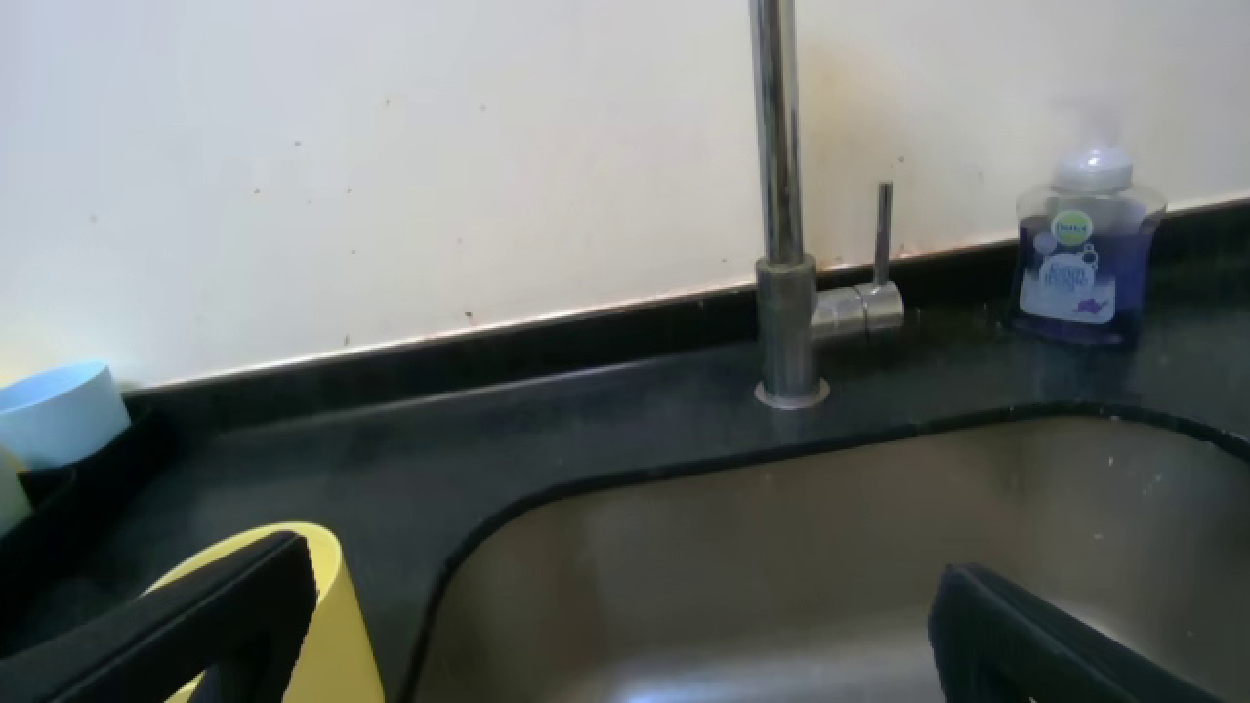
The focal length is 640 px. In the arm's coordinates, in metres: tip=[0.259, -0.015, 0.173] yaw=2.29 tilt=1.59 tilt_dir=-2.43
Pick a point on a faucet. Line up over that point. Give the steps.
Faucet: pixel (848, 313)
Going straight down, the gripper lands: below the picture
Gap right in the picture ~ 0.122 m
Gap up in the picture ~ 0.315 m
Picture right, in the arm's axes = (cos(yaw), sin(yaw)) = (cos(2.29), sin(2.29)) = (-0.659, 0.752)
Picture up, in the arm's axes = (-sin(yaw), cos(yaw)) = (-0.752, -0.659)
Move = gap right * picture right + gap up * picture up = 0.122 * (-0.659, 0.752) + 0.315 * (-0.752, -0.659) = (-0.317, -0.116) m
Goal = tip + move = (0.259, -0.015) + (-0.317, -0.116) = (-0.058, -0.131) m
Distance to move = sqrt((-0.317)**2 + (-0.116)**2) = 0.338 m
Already lined up (within 0.02 m)? 0.338 >= 0.02, so no
